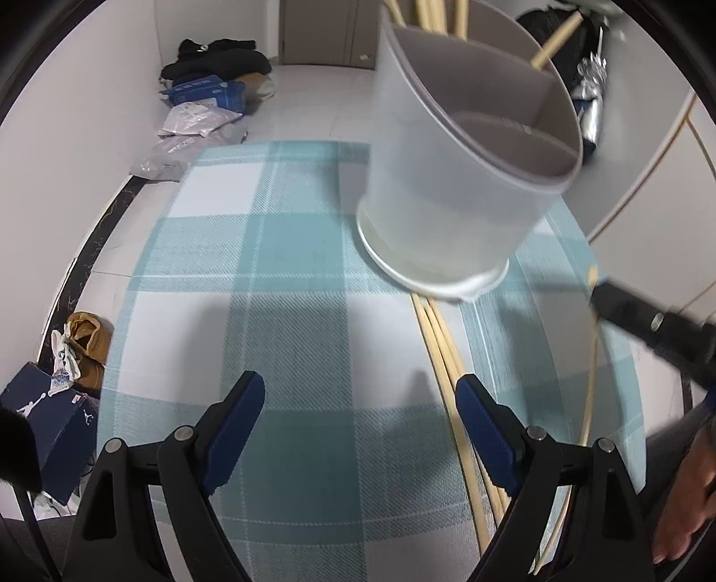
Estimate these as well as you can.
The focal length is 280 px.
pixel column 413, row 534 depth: 10.4cm
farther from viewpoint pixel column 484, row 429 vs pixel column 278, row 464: pixel column 278, row 464
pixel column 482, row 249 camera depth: 12.7cm
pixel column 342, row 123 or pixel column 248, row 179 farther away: pixel column 342, row 123
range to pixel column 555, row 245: 22.0cm
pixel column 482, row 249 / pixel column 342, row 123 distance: 124.1cm
